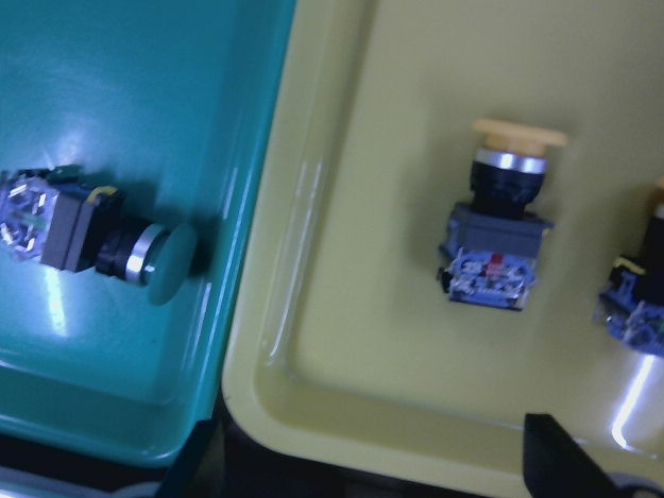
Input: how far away is the spot at [71, 409] from the camera in this shot
Output: 24.2 centimeters
Input: What's the spatial distance between the spot at [647, 256] and the spot at [470, 76]?
Output: 11.3 centimeters
Input: depth of the spot at [100, 139]
Output: 22.3 centimeters
Input: Could you tell me how far apart the spot at [71, 409] and the spot at [620, 483] really are?
Output: 27.2 centimeters
